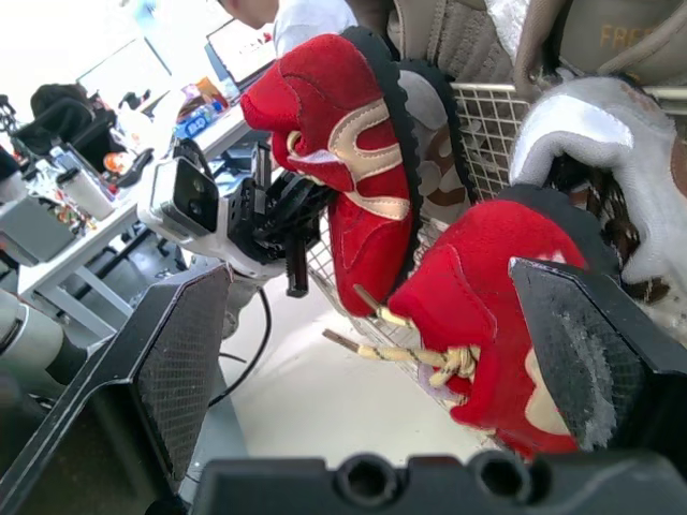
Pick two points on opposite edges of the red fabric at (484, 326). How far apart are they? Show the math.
Physical size: about 8.1 cm
Opposite edges: (480, 427), (490, 202)
Apparent size = sqrt((490 - 480)^2 + (427 - 202)^2) = 225 px
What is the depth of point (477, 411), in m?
0.147
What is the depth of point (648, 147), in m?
0.142
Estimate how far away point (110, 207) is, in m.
1.417
